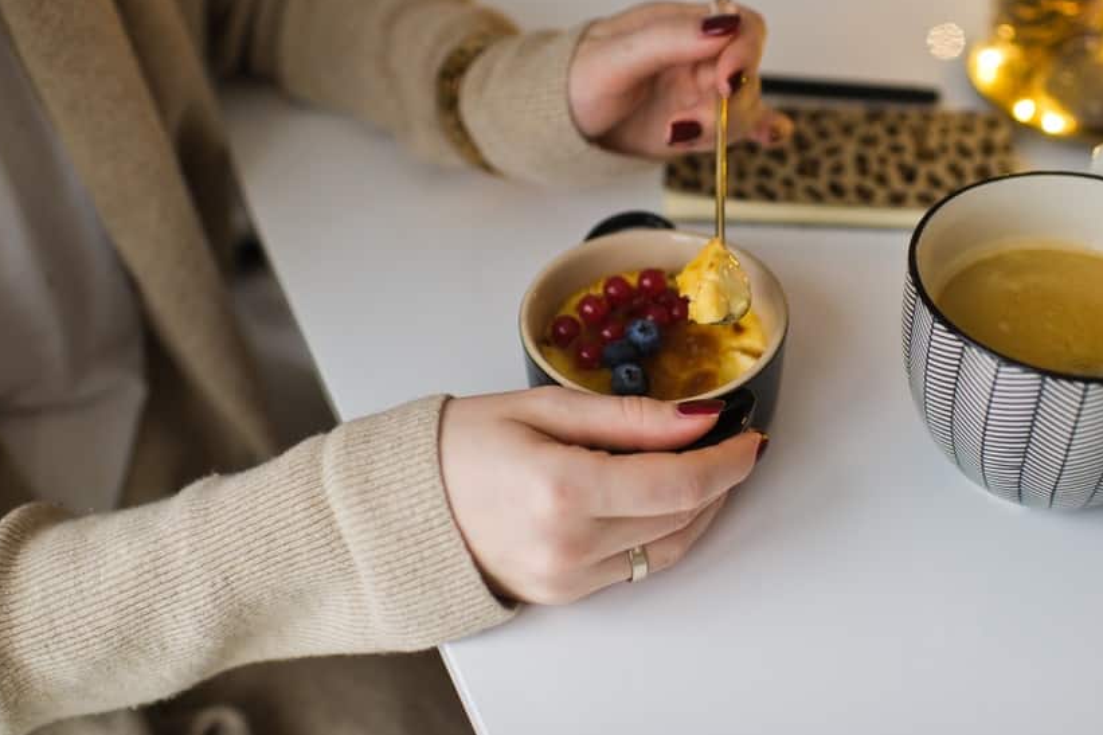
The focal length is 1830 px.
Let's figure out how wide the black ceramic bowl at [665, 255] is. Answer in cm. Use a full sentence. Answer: In reality, the black ceramic bowl at [665, 255] is 10.0cm wide.
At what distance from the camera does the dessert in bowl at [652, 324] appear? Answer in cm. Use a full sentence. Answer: As far as I can tell, the dessert in bowl at [652, 324] is 70.6cm from the camera.
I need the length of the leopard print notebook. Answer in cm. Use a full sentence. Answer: The real-world length of the leopard print notebook comes to approximately 16.3cm.
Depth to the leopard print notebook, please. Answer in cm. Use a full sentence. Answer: Measured from the camera, the leopard print notebook is 85.3cm away.
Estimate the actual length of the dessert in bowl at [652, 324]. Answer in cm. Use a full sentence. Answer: At its longest, the dessert in bowl at [652, 324] measures roughly 10.3cm.
